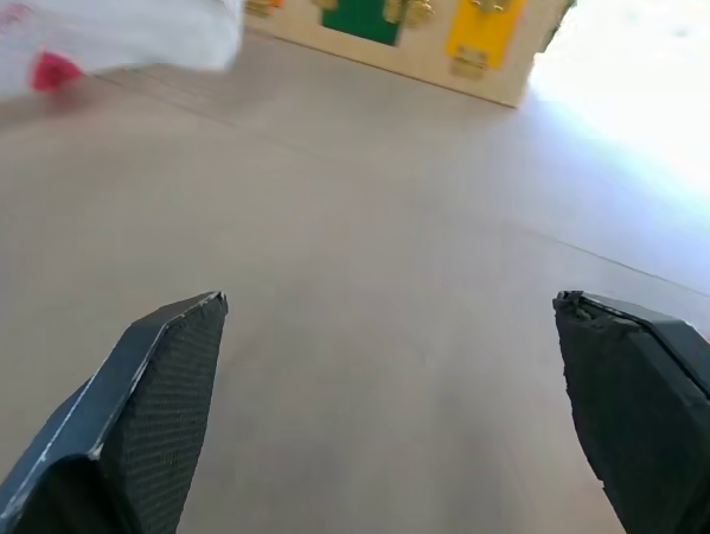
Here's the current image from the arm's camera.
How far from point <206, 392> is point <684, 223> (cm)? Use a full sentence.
Point <206, 392> lies at a distance from point <684, 223> of about 32.4 centimetres.
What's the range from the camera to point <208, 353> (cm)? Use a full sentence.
Point <208, 353> sits 9.1 centimetres from the camera.
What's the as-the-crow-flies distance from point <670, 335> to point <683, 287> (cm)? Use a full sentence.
Taking depth into account, point <670, 335> and point <683, 287> are 21.7 centimetres apart.
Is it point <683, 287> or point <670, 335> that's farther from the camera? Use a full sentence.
Between point <683, 287> and point <670, 335>, the object deeper in the scene is point <683, 287>.
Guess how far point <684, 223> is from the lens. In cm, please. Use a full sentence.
The range from the camera to point <684, 223> is 30.2 centimetres.
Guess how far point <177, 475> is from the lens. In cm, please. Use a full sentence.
Point <177, 475> lies at roughly 7.2 centimetres from the camera.
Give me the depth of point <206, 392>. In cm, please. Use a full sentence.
The camera is separated from point <206, 392> by 8.8 centimetres.
